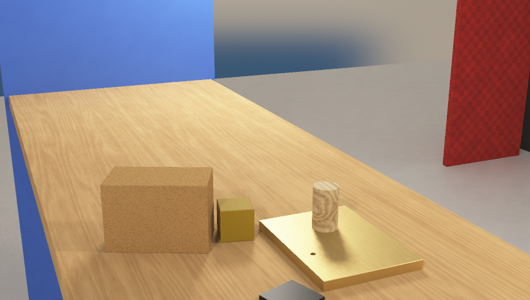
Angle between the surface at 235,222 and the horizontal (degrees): 90
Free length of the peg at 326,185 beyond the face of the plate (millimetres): 59
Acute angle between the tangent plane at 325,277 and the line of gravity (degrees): 90
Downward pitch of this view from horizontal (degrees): 18
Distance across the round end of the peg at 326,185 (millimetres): 35
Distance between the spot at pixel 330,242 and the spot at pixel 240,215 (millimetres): 122
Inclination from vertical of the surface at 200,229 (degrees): 0
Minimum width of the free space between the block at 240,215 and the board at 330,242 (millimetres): 12
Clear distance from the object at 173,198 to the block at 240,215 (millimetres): 4
